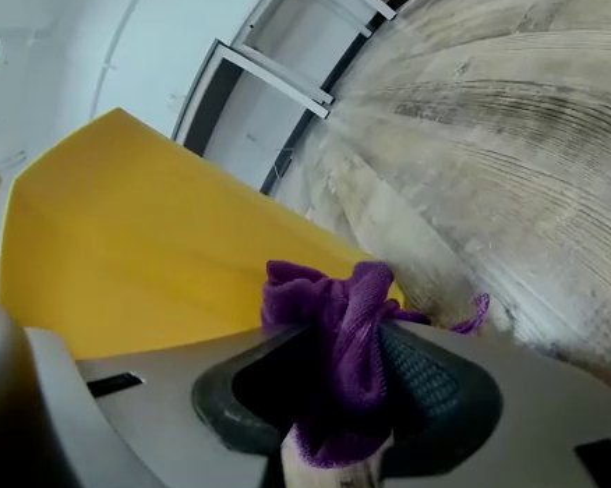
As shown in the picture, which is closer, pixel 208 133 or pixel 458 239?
pixel 458 239

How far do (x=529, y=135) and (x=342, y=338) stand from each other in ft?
0.737

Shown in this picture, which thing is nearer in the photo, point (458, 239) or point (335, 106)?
point (458, 239)

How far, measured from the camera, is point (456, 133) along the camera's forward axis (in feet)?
0.629

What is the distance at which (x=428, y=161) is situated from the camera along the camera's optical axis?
0.226 metres

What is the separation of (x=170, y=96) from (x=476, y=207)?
1.764 metres

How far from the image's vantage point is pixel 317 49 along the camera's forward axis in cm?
133.5

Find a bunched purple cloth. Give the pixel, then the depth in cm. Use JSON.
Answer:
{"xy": [335, 338], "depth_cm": 9.9}

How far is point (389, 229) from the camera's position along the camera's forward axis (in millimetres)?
257

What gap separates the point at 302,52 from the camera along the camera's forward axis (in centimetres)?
135.1

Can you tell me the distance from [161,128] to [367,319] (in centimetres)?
231.4

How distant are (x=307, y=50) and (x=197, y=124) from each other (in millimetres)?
1084

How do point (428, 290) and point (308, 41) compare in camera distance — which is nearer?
point (428, 290)

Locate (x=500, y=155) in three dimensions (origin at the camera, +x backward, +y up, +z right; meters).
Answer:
(-0.133, 0.080, 0.179)

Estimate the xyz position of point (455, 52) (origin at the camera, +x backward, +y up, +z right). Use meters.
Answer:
(-0.226, 0.348, 0.257)

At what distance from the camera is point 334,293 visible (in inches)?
4.18

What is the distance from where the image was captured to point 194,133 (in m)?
1.254

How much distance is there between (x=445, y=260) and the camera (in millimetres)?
166
